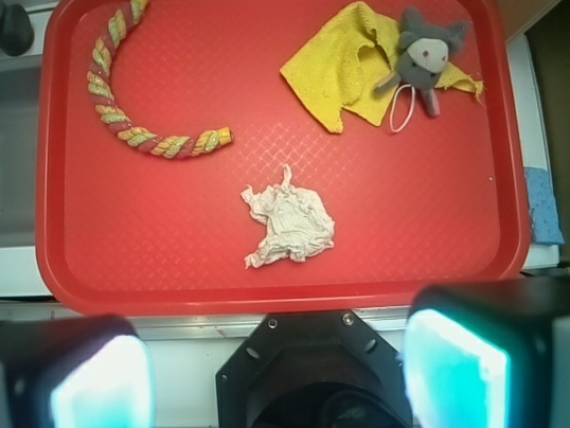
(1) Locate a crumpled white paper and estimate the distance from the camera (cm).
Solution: 288,225, 27.6 cm
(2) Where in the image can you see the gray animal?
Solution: 423,59
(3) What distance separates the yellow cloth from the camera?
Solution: About 29.1 cm
